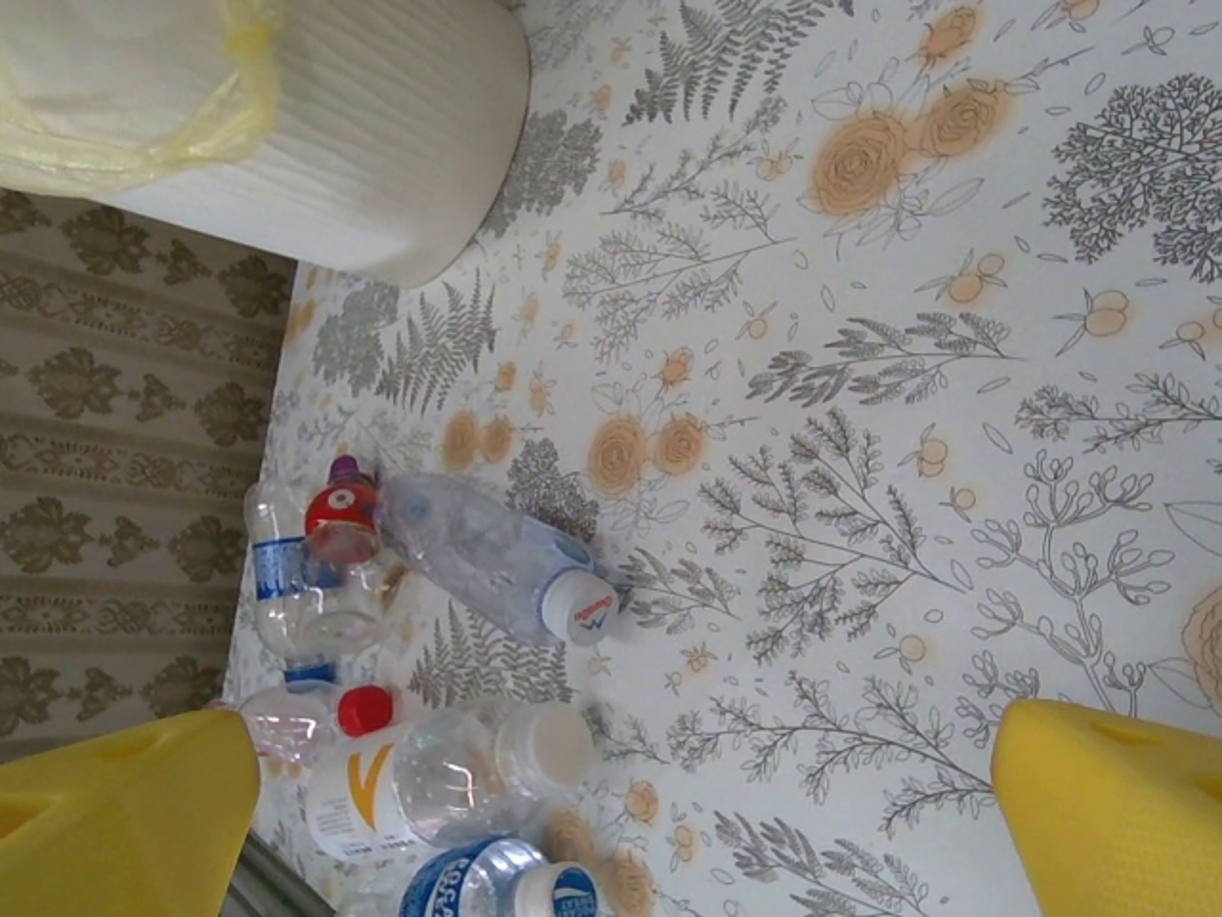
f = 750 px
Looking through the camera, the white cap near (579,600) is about thirty-three centimetres away.
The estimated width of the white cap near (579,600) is three centimetres.
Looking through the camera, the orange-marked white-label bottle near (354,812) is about thirty-seven centimetres away.
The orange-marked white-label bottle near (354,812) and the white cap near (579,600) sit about seventeen centimetres from each other.
